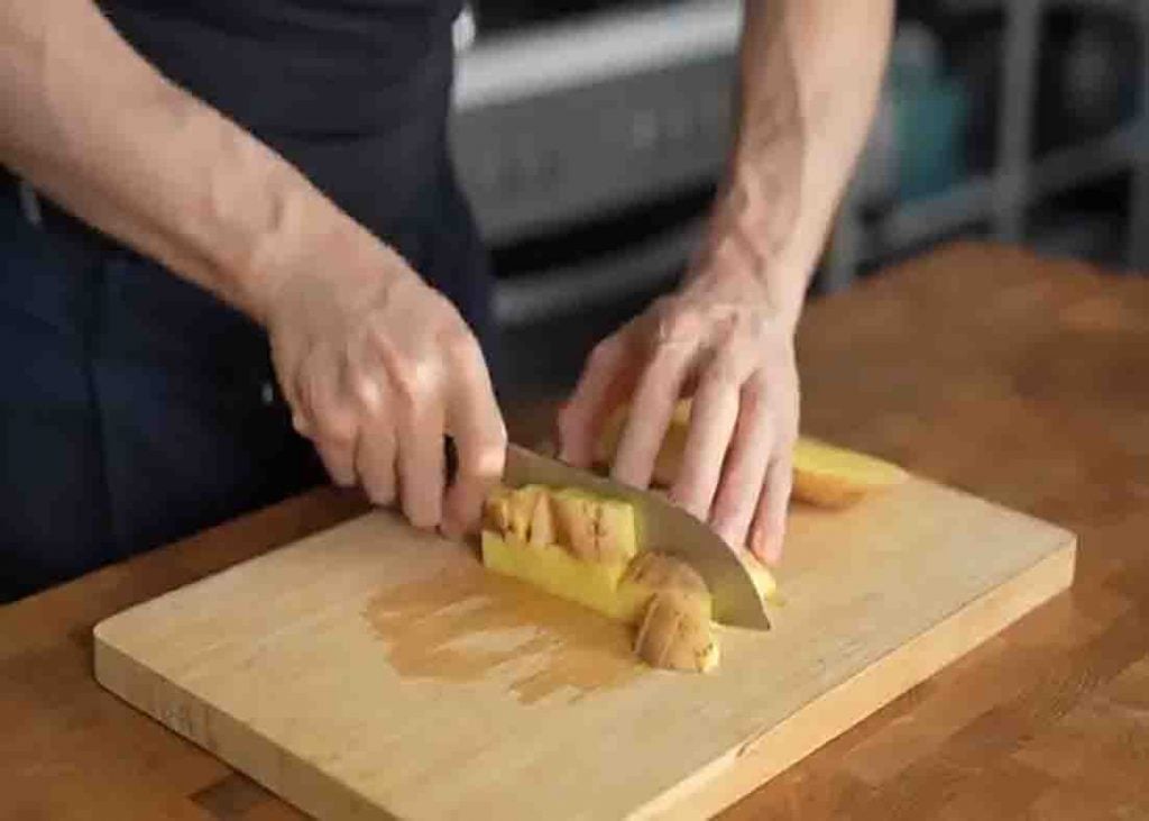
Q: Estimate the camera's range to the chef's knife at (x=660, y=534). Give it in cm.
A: About 153 cm.
